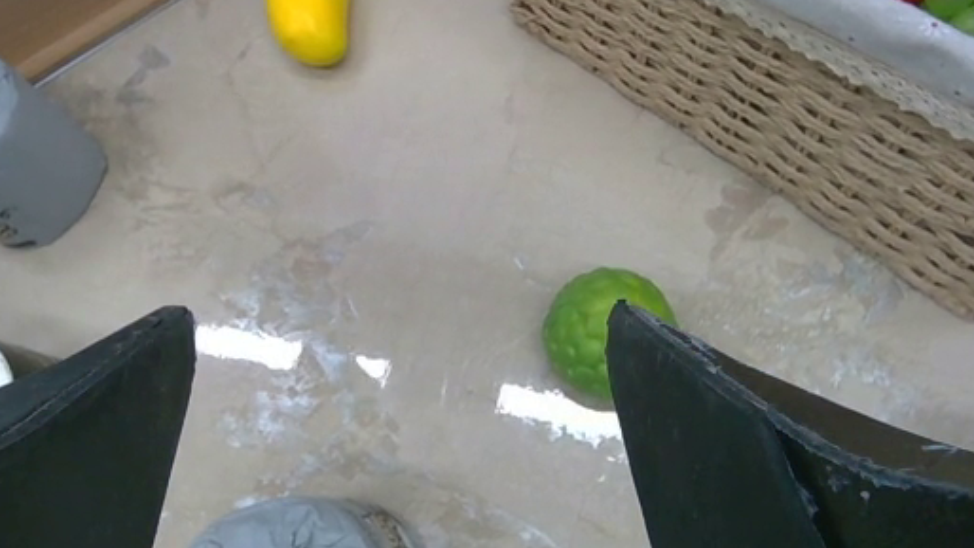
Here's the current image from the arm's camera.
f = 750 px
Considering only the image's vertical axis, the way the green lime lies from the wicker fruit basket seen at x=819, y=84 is down.
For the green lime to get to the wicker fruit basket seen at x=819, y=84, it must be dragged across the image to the right.
